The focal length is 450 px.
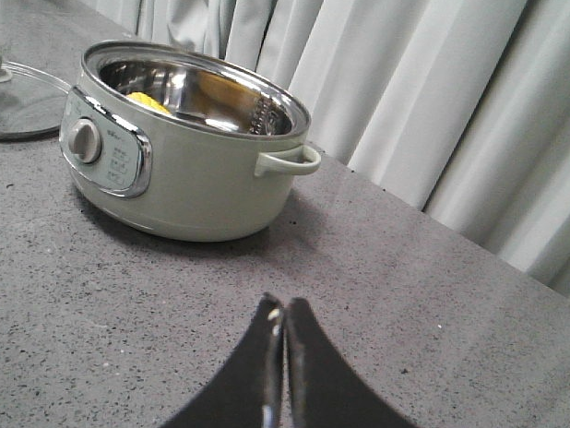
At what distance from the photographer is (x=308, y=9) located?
2.634 ft

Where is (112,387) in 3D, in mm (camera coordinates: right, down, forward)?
(-115, 115, 306)

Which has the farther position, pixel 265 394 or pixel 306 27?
pixel 306 27

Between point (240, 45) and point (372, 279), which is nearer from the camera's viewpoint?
point (372, 279)

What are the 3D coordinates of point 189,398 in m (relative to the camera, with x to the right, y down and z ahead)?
(-0.066, 0.128, 0.317)

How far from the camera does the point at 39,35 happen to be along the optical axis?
84.4cm

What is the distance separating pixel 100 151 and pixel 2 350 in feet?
0.56

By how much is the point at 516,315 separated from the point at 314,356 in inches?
21.56

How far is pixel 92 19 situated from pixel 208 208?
2.789ft

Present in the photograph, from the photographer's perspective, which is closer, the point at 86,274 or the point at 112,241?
the point at 86,274

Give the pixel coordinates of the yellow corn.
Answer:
(148, 102)

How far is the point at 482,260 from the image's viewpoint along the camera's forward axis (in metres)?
0.64

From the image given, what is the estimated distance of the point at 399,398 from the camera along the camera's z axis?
378 millimetres

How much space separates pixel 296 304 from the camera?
0.351ft

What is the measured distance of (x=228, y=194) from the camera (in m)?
0.42

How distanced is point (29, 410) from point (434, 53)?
643mm

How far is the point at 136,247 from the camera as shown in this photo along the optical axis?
1.413 ft

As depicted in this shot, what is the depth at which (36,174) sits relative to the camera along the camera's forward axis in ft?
1.57
